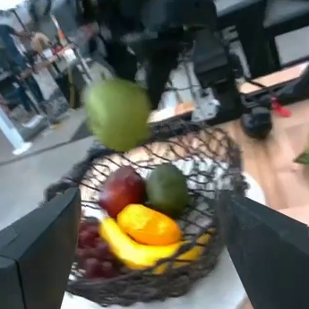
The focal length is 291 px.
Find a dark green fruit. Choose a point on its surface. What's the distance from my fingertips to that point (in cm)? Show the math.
Where the fingertips would meet: pixel (151, 201), depth ~ 11.0 cm
Dark green fruit: pixel (168, 188), depth ~ 41.4 cm
Forward = object depth - fingertip depth = 41.4 - 11.0 = 30.4 cm
Right of the fingertips ~ 5.3 cm
Down from the fingertips ~ 3.5 cm
Distance = sqrt(forward**2 + right**2 + down**2) = sqrt(30.4**2 + 5.3**2 + 3.5**2) = 31.1 cm
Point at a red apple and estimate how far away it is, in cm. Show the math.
Position in the image: (122, 188)
Edges: (98, 203), (142, 179)
Span in pixels = sqrt((142 - 98)**2 + (203 - 179)**2) = 50 px
Physical span ~ 8.0 cm
Distance from the camera = focal length * physical span / span in pixels = 291 * 8.0 / 50 = 46.6 cm
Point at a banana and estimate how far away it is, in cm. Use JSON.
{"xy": [131, 252], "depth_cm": 36.1}
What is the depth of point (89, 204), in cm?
57.5
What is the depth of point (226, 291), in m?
0.32
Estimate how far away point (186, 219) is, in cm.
42.7
